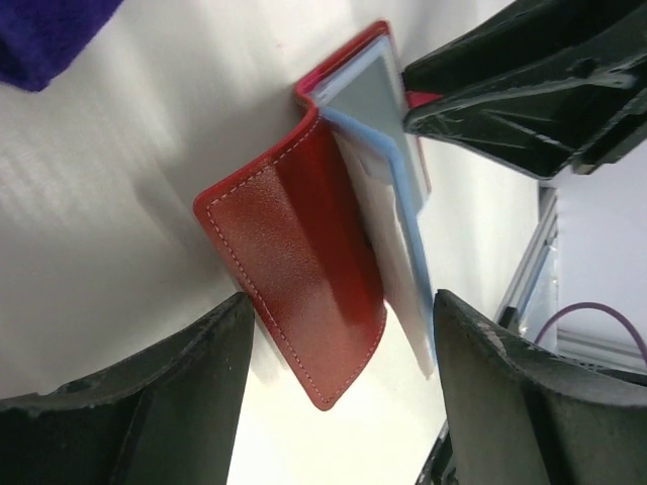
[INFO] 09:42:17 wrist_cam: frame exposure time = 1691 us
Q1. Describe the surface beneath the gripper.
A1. It is a plain, smooth, pale surface, white to light grey.

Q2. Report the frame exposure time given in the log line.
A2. The frame exposure time is 1691 us.

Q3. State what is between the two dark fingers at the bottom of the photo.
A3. A red, stitched, booklet-like holder with blue-edged pages is between the two dark fingers.

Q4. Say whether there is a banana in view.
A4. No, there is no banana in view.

Q5. Along the viewing direction, how far away is the spot at pixel [341, 303]? Reply in plain English.
A5. From the viewpoint of this photo, the spot at pixel [341, 303] is 6.5 inches away.

